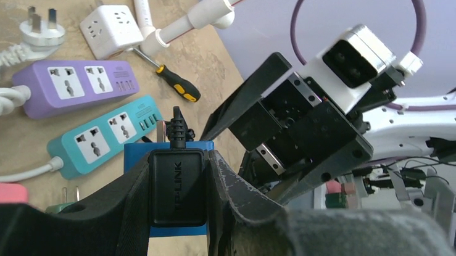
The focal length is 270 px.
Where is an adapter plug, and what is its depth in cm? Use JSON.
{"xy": [110, 29], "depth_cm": 34.1}
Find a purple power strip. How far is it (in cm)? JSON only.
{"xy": [71, 86], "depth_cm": 27.0}
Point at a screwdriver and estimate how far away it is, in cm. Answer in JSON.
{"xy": [184, 87], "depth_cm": 49.0}
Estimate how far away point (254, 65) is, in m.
0.807
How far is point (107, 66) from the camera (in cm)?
33.4
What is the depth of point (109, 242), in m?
0.061
